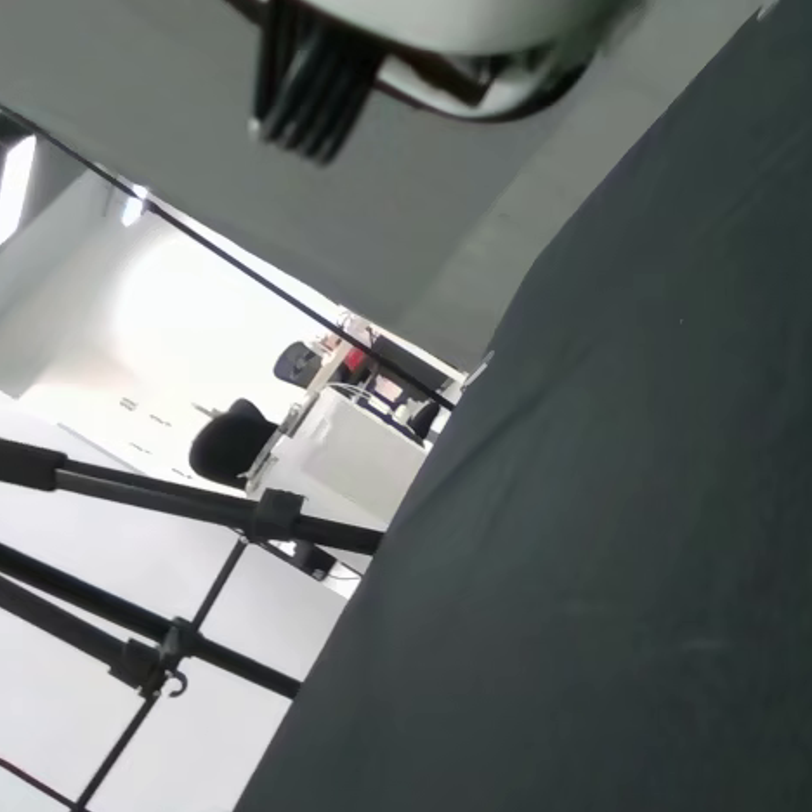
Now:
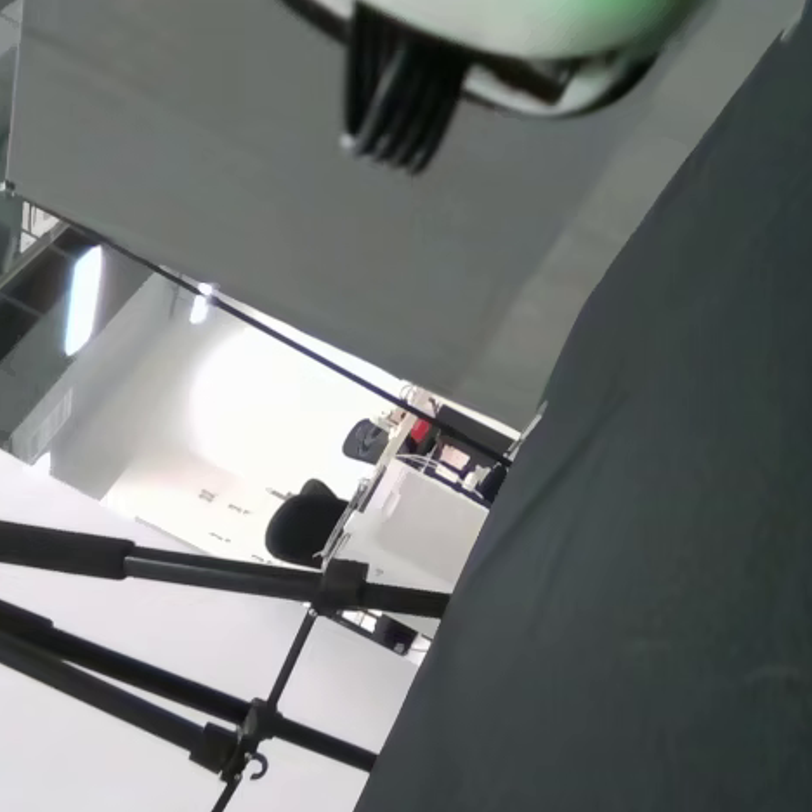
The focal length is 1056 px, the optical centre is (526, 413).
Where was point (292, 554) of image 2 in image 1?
[215, 472]
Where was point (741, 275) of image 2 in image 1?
[701, 255]
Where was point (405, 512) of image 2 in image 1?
[335, 442]
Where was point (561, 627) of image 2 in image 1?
[498, 579]
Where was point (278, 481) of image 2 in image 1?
[203, 396]
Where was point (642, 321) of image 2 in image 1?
[598, 285]
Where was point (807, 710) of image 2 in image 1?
[735, 687]
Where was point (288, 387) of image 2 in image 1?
[222, 302]
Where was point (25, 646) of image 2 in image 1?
out of view
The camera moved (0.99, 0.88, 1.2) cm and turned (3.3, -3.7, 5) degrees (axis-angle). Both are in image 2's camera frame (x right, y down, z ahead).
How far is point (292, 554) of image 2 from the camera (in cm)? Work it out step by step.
In image 1: (215, 472)
Lens distortion: small
Corrected for the turn = (215, 472) rotated by (-3.3, 3.7, -5) degrees = (295, 555)
Disparity in x = 295 - 292 = 3 px, too small to triangulate
Estimated depth ≈ 334.7 cm
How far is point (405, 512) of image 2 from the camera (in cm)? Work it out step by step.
In image 1: (335, 442)
Lens distortion: small
Corrected for the turn = (335, 442) rotated by (-3.3, 3.7, -5) degrees = (410, 516)
Disparity in x = 410 - 405 = 5 px, too small to triangulate
Estimated depth ≈ 291.1 cm
